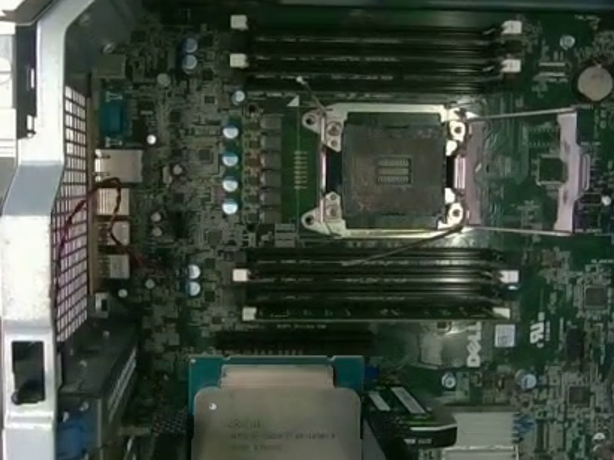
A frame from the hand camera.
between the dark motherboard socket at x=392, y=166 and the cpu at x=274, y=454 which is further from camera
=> The dark motherboard socket
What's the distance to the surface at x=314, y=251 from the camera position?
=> Around 0.337 metres
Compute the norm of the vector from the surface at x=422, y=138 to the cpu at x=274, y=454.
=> Around 0.232 metres
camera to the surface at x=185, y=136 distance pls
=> Around 0.325 metres
